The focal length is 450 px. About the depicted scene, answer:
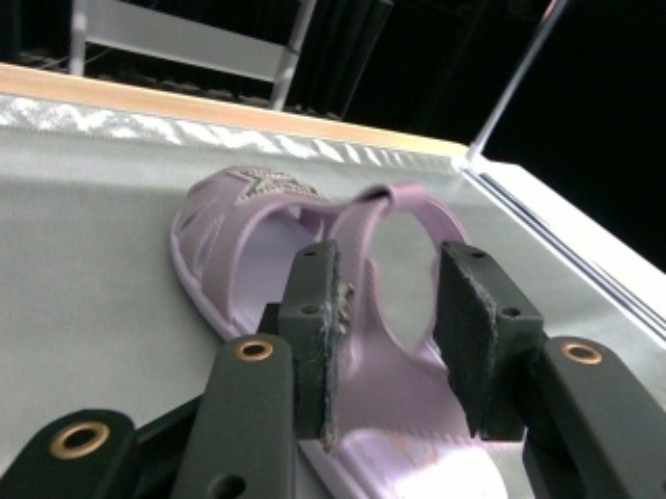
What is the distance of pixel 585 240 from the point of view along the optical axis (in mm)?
392

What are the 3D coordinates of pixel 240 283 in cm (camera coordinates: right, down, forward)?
(-3.7, 1.4, 18.3)

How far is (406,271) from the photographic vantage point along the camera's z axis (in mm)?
247

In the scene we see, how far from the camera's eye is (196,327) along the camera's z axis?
6.51 inches

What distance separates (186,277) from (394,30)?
166.1cm

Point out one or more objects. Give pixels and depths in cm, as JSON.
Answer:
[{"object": "heel strap", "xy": [398, 202], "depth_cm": 12.9}]

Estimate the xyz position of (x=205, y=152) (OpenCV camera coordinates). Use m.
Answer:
(-0.075, -0.057, 0.267)

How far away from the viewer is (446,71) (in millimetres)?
1498

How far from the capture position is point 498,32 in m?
1.367

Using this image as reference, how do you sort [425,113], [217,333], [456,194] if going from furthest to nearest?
[425,113] > [456,194] > [217,333]

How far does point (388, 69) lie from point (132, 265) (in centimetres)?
165.3

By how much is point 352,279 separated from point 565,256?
304 millimetres

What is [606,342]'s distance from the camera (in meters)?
0.266

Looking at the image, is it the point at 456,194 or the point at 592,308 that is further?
the point at 456,194

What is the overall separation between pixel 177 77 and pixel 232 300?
188.4cm

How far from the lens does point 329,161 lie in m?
0.325

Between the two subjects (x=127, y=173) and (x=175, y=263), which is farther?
(x=127, y=173)

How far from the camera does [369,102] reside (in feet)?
5.770
